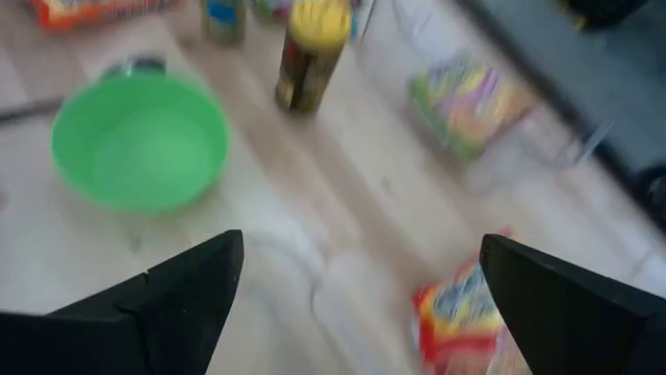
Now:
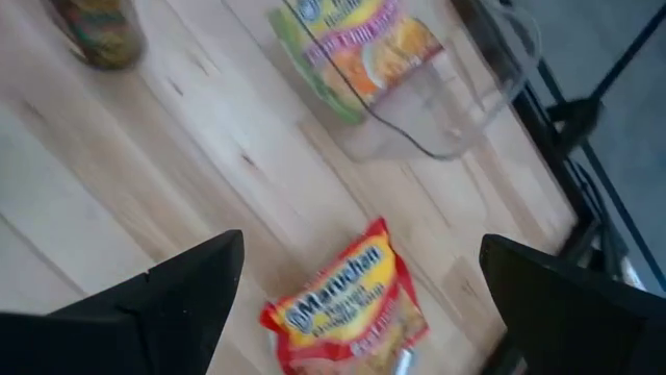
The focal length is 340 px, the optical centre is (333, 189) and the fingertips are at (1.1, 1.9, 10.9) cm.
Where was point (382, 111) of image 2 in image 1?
[489, 156]
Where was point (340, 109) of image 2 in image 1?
[459, 150]
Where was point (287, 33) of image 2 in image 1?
[421, 95]
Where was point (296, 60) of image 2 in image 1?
[425, 115]
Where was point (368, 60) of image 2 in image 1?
[480, 114]
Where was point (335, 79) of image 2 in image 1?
[455, 126]
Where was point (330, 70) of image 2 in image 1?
[452, 119]
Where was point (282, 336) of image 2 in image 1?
[427, 326]
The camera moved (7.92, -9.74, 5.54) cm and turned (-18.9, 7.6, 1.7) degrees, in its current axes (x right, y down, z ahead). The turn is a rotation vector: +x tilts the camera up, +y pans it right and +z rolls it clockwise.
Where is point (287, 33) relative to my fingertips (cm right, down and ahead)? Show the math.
Same point in image 1: (421, 95)
Lens distortion: small
With the camera's turn undone = (421, 95) rotated by (18.9, -7.6, -1.7) degrees = (379, -41)
Shift in x = 379 - 287 = 92 px
Pixels from centre = 379 - 333 = 46 px
Depth = (focal length · move right - pixels from centre · move ahead) / shift = (340 · 7.92 - 46 · 5.54) / 92 = (2692.8 - 254.84) / 92 = 2437.96 / 92 = 26.5 cm
Right of the camera = (x - centre x) · depth / focal length = (287 - 333) · 26.5 / 340 = -3.6 cm
Down from the camera = (y - centre y) · depth / focal length = (33 - 189) · 26.5 / 340 = -12.2 cm
From the fingertips = (right, down, depth) - fingertips = (-3.6, -12.2, 26.5) - (1.1, 1.9, 10.9) = (-4.7, -14.1, 15.6) cm
If I closed now, would that point be between the fingertips? no
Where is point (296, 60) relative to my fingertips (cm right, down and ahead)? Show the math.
Same point in image 1: (425, 115)
Lens distortion: small
With the camera's turn undone = (425, 115) rotated by (18.9, -7.6, -1.7) degrees = (383, -15)
Shift in x = 383 - 296 = 87 px
Pixels from centre = 383 - 333 = 50 px
Depth = (focal length · move right - pixels from centre · move ahead) / shift = (340 · 7.92 - 50 · 5.54) / 87 = (2692.8 - 277) / 87 = 2415.8 / 87 = 27.8 cm
Right of the camera = (x - centre x) · depth / focal length = (296 - 333) · 27.8 / 340 = -3.0 cm
Down from the camera = (y - centre y) · depth / focal length = (60 - 189) · 27.8 / 340 = -10.5 cm
From the fingertips = (right, down, depth) - fingertips = (-3.0, -10.5, 27.8) - (1.1, 1.9, 10.9) = (-4.1, -12.4, 16.9) cm
If I closed now, would that point be between the fingertips? no
